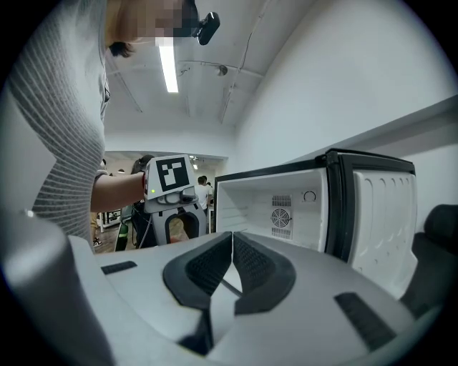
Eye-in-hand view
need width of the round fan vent around 8.3 cm
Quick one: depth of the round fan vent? around 42.6 cm
